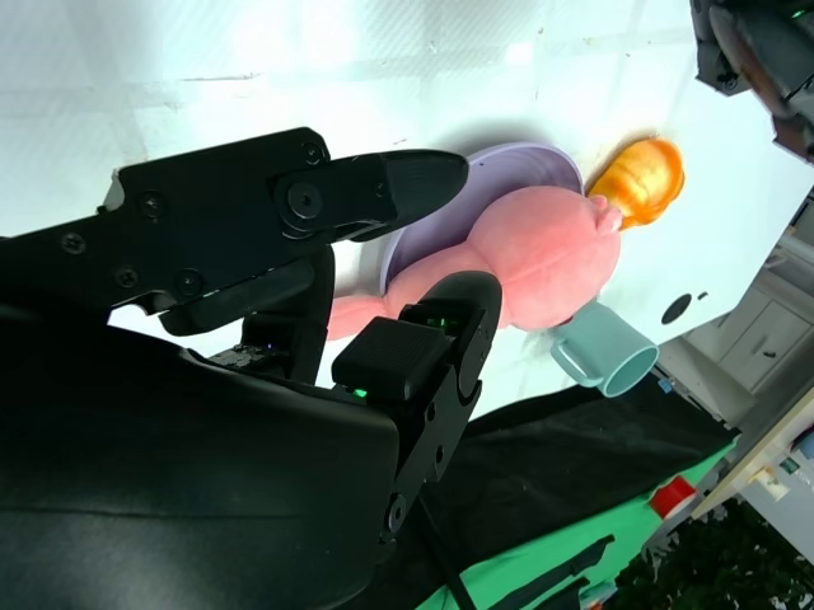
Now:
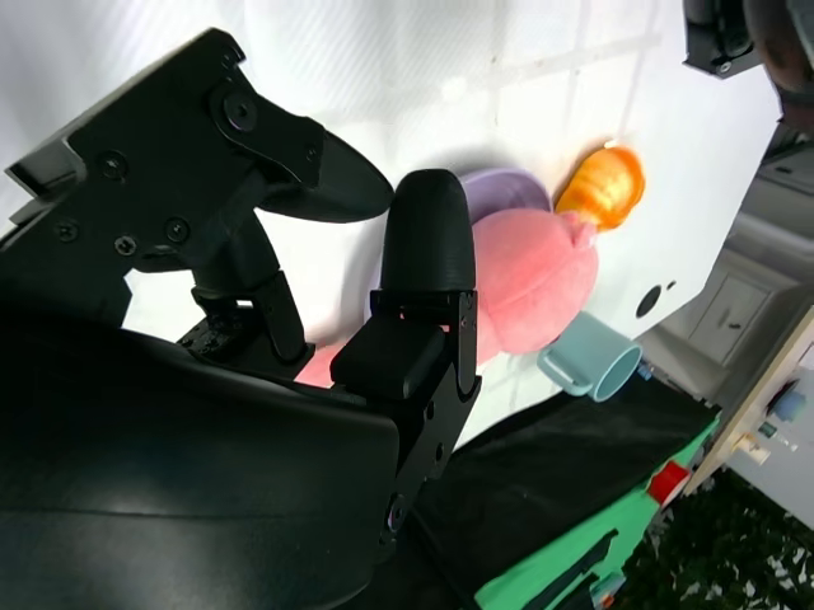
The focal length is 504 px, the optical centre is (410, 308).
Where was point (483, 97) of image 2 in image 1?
[526, 68]
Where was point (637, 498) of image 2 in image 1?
[639, 508]
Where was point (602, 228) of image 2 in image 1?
[632, 220]
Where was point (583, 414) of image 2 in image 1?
[594, 417]
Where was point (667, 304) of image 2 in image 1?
[696, 315]
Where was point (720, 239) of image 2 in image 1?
[762, 256]
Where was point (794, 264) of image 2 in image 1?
out of view
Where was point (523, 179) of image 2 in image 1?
[556, 158]
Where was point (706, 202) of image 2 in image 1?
[751, 214]
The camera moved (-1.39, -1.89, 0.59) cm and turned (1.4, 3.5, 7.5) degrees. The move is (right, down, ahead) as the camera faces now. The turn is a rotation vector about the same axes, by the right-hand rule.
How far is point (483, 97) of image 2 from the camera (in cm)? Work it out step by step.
Match in image 1: (526, 68)
Lens distortion: small
Without the rotation = (526, 68) rotated by (-1.4, -3.5, -7.5) degrees = (462, 74)
Disparity in y = 74 - 97 = -23 px
Pixels from centre = 74 - 308 = -234 px
Depth = (focal length × move down - pixels from centre × move ahead) / disparity = (504 × (-1.89) - (-234) × 0.59) / (-23) = (-952.56 - (-138.06)) / (-23) = -814.5 / (-23) = 35.4 cm
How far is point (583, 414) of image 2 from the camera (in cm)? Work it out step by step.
Match in image 1: (594, 417)
Lens distortion: small
Without the rotation = (594, 417) rotated by (-1.4, -3.5, -7.5) degrees = (574, 405)
Disparity in x = 574 - 583 = -9 px, too small to triangulate
Estimated depth ≈ 105.2 cm
